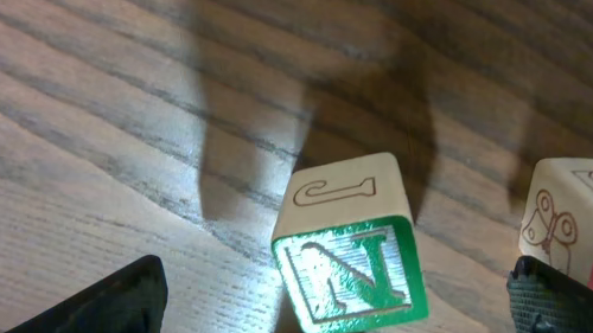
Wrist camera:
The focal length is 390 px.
sideways move to the green-faced cube: 0.3 centimetres to the right.
required vertical fingertip shift to the green-faced cube, wrist frame: 1.7 centimetres up.
